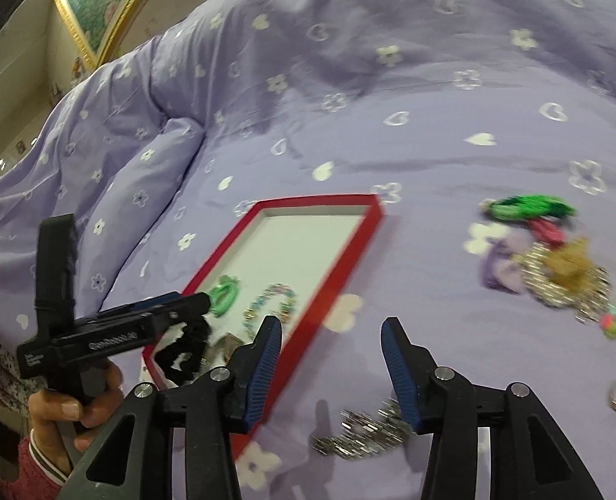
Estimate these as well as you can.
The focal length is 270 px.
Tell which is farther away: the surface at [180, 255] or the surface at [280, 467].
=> the surface at [180, 255]
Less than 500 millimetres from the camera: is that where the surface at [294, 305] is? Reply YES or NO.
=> YES
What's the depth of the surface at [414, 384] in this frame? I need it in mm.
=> 72 millimetres
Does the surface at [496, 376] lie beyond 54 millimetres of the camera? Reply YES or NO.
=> YES
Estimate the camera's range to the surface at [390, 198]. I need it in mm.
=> 295 millimetres
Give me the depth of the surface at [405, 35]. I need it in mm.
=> 333 millimetres
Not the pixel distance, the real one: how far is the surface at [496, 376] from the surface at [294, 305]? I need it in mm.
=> 187 millimetres
